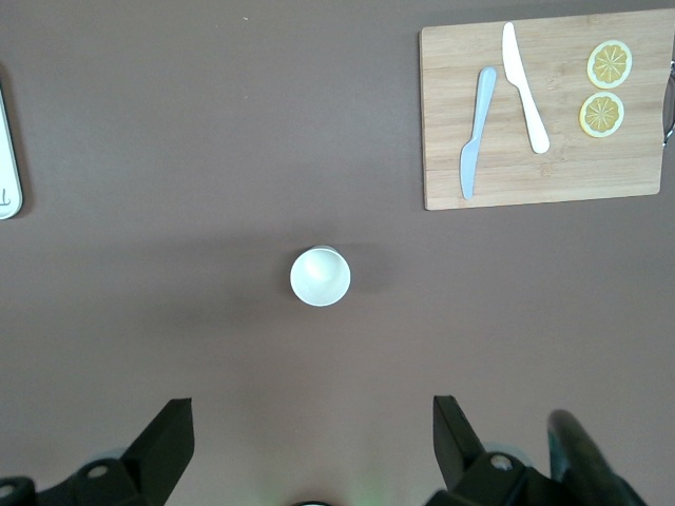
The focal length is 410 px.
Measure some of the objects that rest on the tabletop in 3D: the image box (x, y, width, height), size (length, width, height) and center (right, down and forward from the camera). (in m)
- small white cup: [290, 246, 60, 61]; [0.075, 0.068, 0.071]; [-0.022, 0.029, 0.569] m

